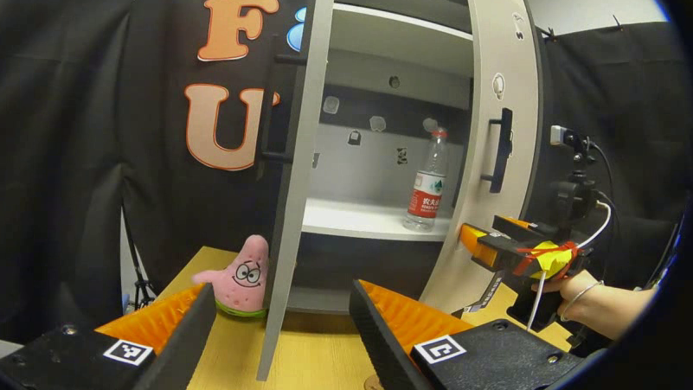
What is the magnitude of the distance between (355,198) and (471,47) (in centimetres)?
54.1

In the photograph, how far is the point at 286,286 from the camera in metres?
0.233

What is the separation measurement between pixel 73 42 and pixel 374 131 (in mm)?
965

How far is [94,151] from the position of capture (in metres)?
0.606

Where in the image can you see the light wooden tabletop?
(300, 382)

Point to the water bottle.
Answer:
[427, 182]

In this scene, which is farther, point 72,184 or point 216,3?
point 216,3

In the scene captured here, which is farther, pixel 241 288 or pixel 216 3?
pixel 216 3

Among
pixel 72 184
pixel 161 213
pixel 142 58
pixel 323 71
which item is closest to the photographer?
pixel 323 71

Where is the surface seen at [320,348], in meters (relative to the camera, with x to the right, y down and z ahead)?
(-0.033, 0.397, 0.540)

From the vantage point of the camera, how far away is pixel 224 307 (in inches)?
22.70

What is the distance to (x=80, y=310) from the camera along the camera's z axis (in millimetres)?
565

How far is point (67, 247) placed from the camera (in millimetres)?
532

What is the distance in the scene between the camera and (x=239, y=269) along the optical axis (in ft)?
1.973

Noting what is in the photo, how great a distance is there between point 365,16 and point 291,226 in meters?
0.478

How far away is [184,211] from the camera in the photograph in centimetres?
89.0

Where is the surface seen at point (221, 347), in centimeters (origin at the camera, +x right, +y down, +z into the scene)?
(-23.1, 38.0, 46.1)

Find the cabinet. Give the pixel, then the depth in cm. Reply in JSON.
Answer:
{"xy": [395, 36], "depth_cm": 52.6}

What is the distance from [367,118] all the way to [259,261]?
1.649ft

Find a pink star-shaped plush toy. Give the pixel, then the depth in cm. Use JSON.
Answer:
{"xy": [241, 274], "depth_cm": 59.7}

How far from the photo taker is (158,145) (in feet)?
2.592
